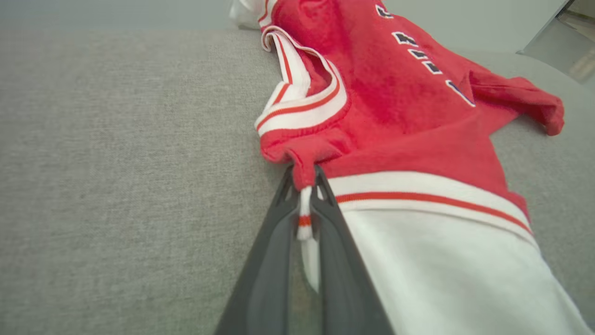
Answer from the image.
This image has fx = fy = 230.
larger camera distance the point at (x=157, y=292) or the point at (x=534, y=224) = point at (x=534, y=224)
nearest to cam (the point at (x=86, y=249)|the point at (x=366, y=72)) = point at (x=86, y=249)
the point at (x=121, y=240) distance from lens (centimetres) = 10.1
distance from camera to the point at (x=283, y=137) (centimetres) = 12.4
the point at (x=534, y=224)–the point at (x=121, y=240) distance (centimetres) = 24.3
